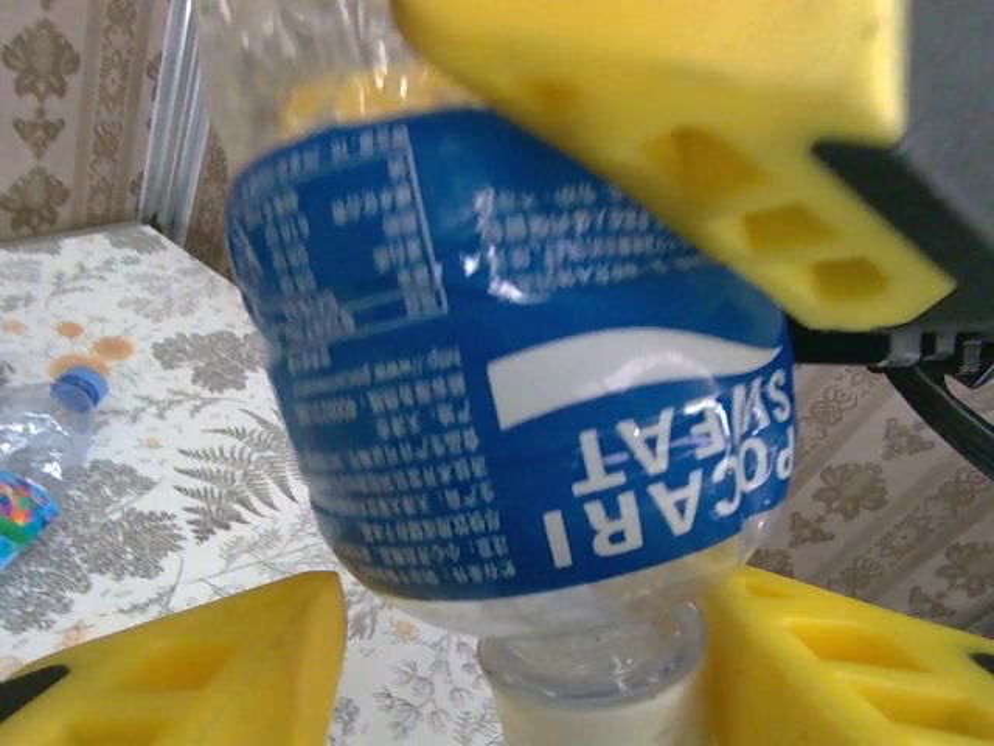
camera-relative depth of the bottle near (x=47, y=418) versus the blue label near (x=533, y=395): farther or closer?
Farther

Seen in the photo, is the bottle positioned left or right of the blue label?
Left

Looking at the gripper camera image, is the blue label narrower than 9 cm? (Y/N)
Y

